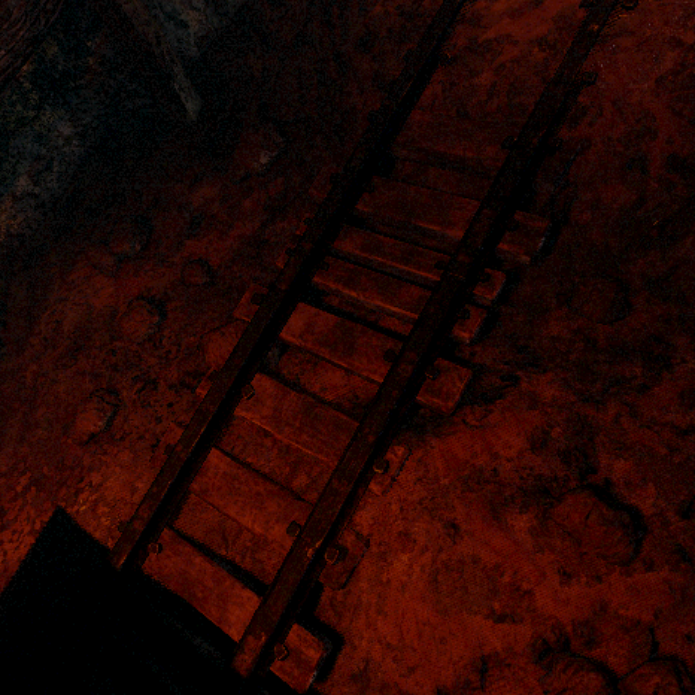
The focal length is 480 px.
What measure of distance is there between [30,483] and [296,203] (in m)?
2.17

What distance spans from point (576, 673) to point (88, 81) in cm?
418

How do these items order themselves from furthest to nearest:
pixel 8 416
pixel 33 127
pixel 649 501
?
pixel 33 127 → pixel 8 416 → pixel 649 501

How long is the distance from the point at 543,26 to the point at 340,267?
158 cm

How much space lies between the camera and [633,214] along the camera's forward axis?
235cm

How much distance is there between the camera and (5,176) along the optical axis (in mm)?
3027

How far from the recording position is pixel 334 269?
237 centimetres

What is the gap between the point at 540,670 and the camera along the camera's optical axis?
5.38 ft

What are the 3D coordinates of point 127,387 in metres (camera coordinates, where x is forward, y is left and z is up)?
(2.49, 1.21, -0.22)

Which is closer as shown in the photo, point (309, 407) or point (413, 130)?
point (309, 407)

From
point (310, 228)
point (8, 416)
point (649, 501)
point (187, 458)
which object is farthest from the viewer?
point (8, 416)

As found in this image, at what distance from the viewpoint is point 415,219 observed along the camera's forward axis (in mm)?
2384

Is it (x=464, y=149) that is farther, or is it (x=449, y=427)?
(x=464, y=149)

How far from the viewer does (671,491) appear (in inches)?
72.3

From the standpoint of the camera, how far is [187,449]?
6.72ft

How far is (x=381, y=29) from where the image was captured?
3071 millimetres

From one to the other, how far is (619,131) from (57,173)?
343cm

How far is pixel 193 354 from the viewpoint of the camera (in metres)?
2.52

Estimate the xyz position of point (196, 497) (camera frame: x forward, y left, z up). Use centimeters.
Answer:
(210, 71, -70)

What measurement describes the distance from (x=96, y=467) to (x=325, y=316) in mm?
1375

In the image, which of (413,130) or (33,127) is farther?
(33,127)

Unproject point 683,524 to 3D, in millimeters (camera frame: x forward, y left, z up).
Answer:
(1744, -1157, -623)

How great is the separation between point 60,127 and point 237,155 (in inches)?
56.1
